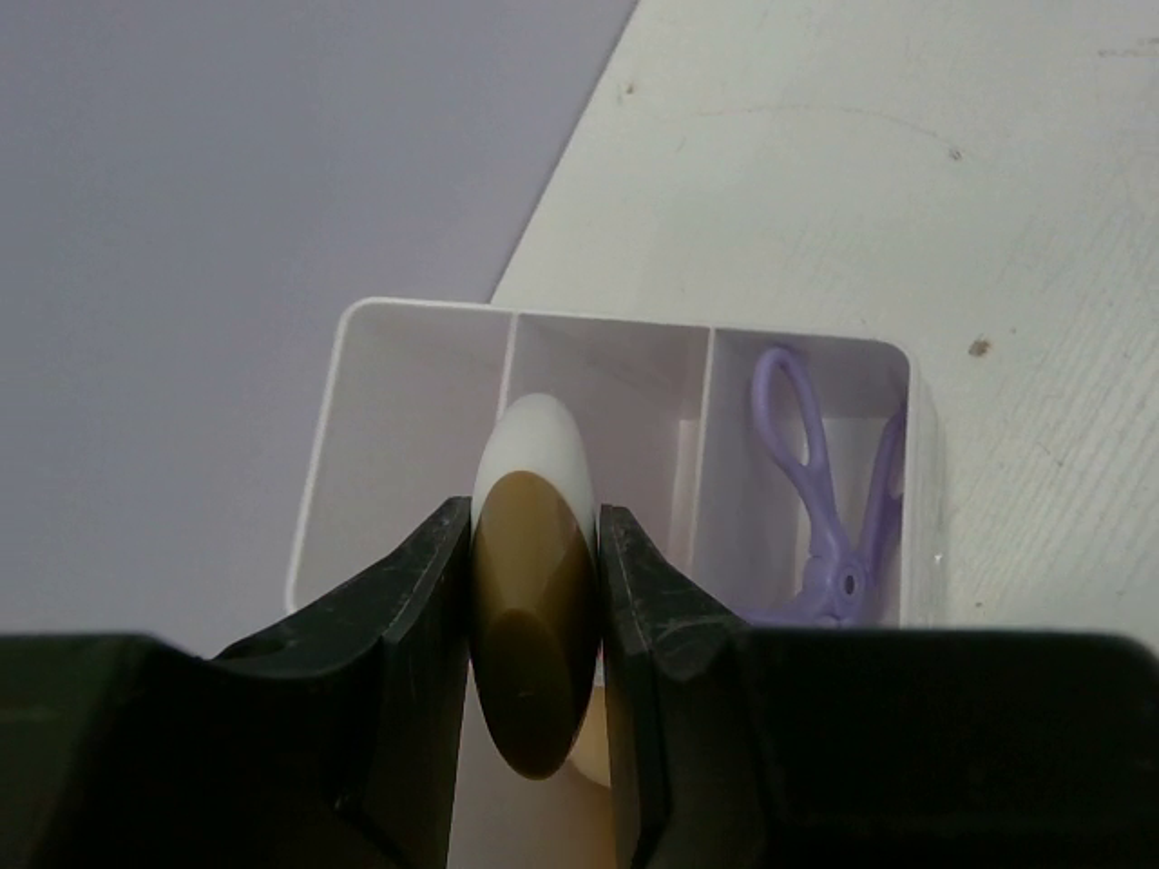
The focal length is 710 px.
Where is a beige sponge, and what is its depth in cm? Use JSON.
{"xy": [533, 634], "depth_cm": 10.2}
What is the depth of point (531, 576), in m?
0.11
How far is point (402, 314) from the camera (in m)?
0.21
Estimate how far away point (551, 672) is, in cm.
10.4
